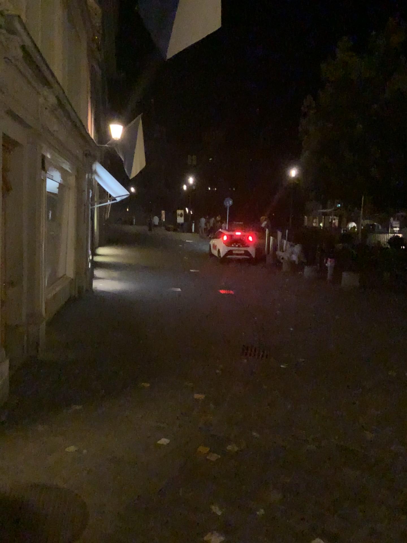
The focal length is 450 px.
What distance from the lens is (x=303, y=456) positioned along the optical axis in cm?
321

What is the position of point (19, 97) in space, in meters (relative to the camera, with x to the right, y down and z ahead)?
(-1.71, -1.56, 4.20)

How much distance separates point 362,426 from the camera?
12.3ft

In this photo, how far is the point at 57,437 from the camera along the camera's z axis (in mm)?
3307

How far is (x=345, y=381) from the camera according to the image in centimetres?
489

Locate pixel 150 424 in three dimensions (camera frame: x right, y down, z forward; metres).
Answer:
(-0.42, 1.27, 3.63)

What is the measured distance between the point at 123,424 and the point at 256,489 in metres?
1.27

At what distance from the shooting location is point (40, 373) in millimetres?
4688

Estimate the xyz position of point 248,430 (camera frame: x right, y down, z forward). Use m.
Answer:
(0.36, 1.32, 3.61)

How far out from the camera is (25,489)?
264cm

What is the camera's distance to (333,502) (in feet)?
8.77

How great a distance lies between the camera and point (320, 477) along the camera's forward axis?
2.94 m

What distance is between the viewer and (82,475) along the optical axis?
2.82 meters

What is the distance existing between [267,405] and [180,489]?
5.29 ft
